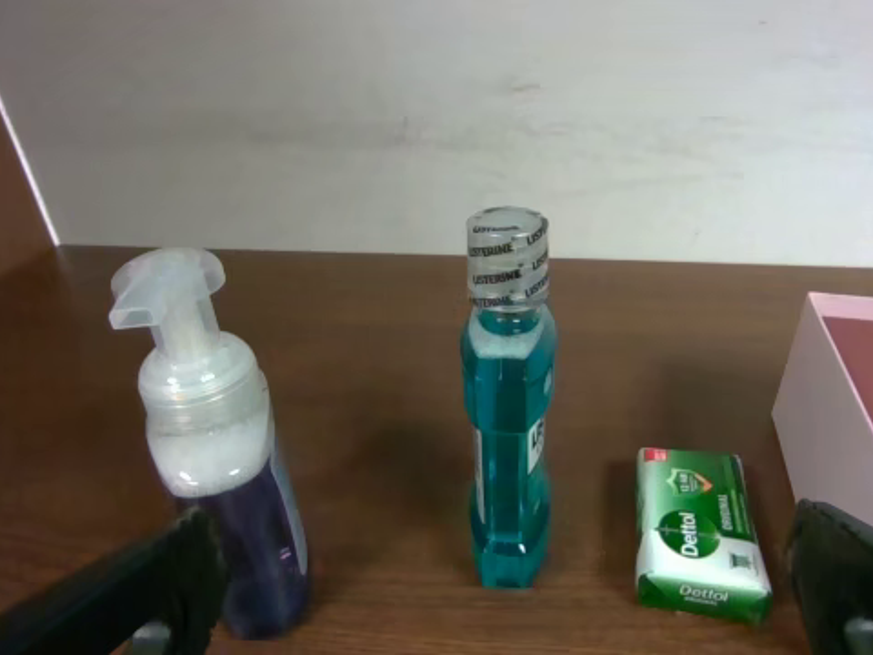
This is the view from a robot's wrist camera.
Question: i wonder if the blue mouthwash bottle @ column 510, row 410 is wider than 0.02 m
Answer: yes

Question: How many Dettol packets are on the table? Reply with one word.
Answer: One

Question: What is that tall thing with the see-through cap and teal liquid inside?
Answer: It is a bottle of Listerine mouthwash.

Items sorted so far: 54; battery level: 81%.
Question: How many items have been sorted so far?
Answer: So far, 54 items have been sorted.

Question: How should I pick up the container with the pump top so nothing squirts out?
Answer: Grip its body, not the pump.

